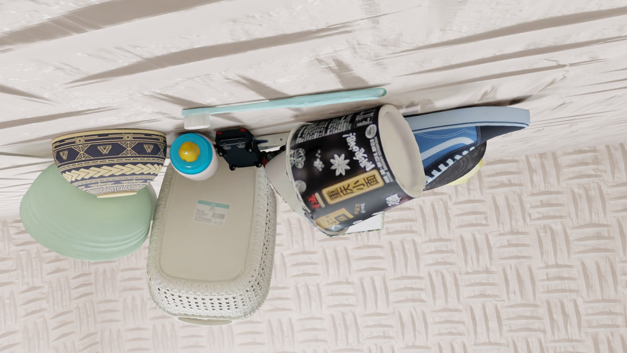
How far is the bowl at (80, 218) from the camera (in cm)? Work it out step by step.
Edge pixels: (21, 201), (149, 230)
Real size ~ 16.2 cm
Size in pixels = sqrt((149 - 21)**2 + (230 - 201)**2) = 131 px
Focal length ~ 450 px
Distance = focal length * real size / size in pixels = 450 * 16.2 / 131 = 55.6 cm
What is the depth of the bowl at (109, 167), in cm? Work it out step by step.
Edge pixels: (53, 158), (167, 149)
Real size ~ 12.3 cm
Size in pixels = sqrt((167 - 53)**2 + (158 - 149)**2) = 114 px
Distance = focal length * real size / size in pixels = 450 * 12.3 / 114 = 48.6 cm
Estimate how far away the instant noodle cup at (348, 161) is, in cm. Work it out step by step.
Edge pixels: (293, 187), (414, 137)
Real size ~ 14.6 cm
Size in pixels = sqrt((414 - 293)**2 + (187 - 137)**2) = 131 px
Distance = focal length * real size / size in pixels = 450 * 14.6 / 131 = 50.2 cm
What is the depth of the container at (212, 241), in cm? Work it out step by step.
Edge pixels: (219, 157), (219, 324)
Real size ~ 24.1 cm
Size in pixels = 324 - 157 = 167 px
Distance = focal length * real size / size in pixels = 450 * 24.1 / 167 = 64.9 cm
